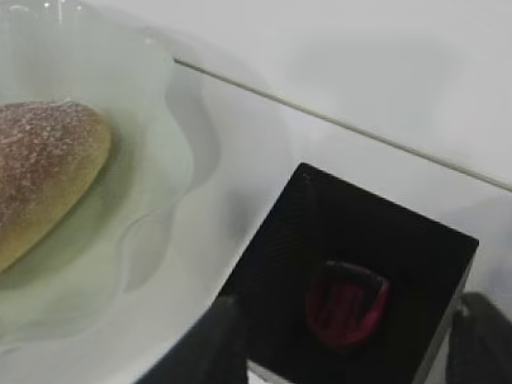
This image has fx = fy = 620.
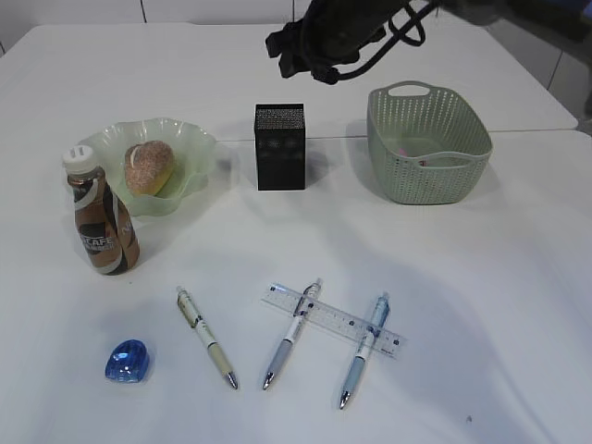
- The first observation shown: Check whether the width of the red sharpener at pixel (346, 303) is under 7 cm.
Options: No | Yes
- Yes
